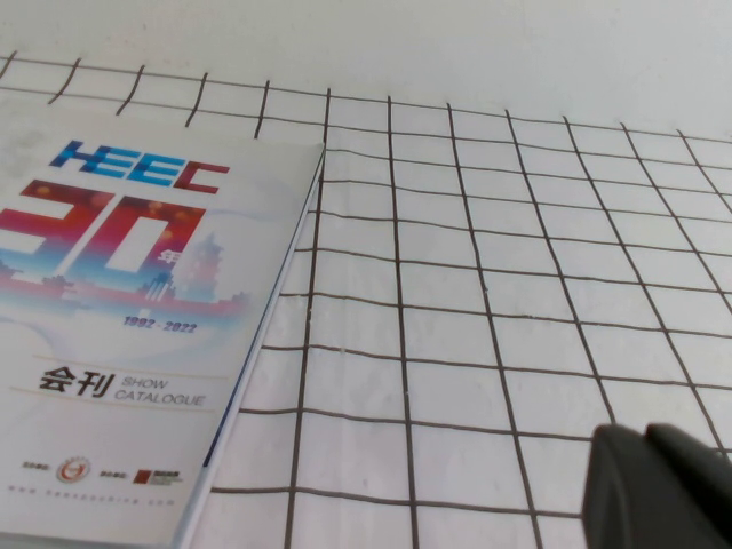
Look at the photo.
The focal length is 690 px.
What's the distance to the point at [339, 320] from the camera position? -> 35.0 cm
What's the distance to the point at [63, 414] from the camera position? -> 27.7 cm
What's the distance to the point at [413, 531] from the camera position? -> 26.5 cm
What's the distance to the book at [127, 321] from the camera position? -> 32.2 cm
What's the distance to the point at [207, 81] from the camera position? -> 54.4 cm
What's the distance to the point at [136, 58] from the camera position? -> 55.6 cm
